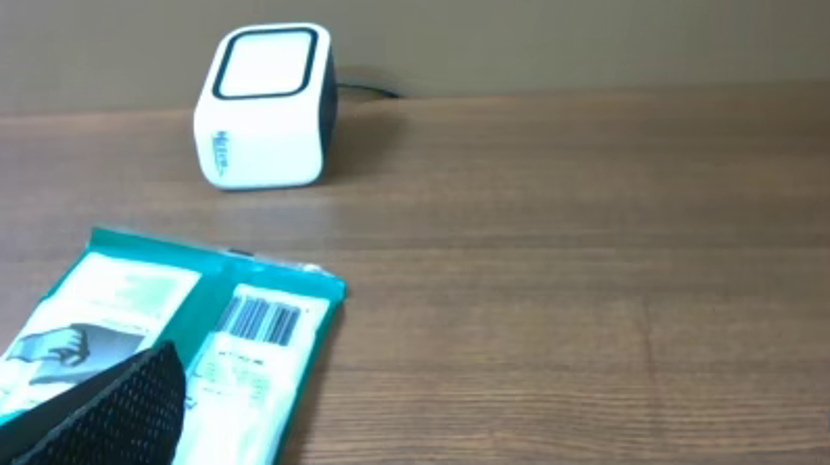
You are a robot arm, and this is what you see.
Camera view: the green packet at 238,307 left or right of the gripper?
left
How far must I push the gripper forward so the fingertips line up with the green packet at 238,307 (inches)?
approx. 8.0in
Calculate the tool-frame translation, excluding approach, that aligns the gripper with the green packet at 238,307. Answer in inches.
left: 5.5in, down: 5.9in
